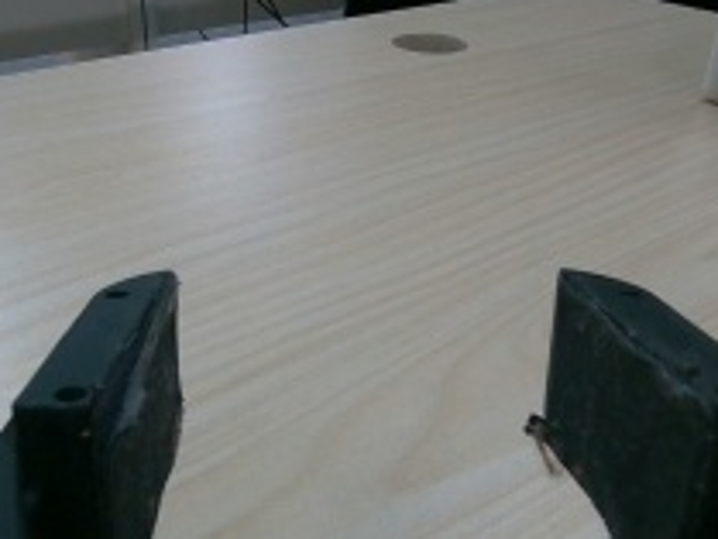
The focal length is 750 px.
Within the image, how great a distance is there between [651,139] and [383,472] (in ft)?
0.838

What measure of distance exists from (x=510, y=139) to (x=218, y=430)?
8.90 inches

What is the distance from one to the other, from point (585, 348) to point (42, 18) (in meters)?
1.579

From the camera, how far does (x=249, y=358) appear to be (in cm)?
20.4

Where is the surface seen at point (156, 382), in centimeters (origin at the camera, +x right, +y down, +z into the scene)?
(-2.4, 1.3, 8.5)

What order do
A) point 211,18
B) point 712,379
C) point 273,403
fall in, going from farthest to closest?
point 211,18
point 273,403
point 712,379

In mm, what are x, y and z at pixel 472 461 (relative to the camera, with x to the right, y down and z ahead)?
(26, 45, 177)

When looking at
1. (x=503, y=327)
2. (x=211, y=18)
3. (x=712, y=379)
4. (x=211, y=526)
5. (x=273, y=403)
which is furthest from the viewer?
(x=211, y=18)

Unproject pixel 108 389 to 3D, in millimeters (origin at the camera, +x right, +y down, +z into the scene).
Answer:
(-24, 12, 71)

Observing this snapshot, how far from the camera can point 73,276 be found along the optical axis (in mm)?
233

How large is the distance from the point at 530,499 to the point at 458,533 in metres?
0.020

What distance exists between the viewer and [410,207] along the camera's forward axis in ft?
0.939

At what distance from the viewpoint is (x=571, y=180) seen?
31.7 cm

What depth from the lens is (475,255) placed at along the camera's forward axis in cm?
25.9

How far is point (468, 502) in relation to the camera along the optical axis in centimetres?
16.6

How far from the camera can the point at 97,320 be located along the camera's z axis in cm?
8.3

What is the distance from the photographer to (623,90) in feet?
1.384

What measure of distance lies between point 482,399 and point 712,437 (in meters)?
0.126

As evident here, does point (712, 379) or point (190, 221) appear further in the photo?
point (190, 221)

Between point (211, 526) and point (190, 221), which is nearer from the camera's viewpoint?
point (211, 526)

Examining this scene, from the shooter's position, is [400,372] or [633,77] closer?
[400,372]

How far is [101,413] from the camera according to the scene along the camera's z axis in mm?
68
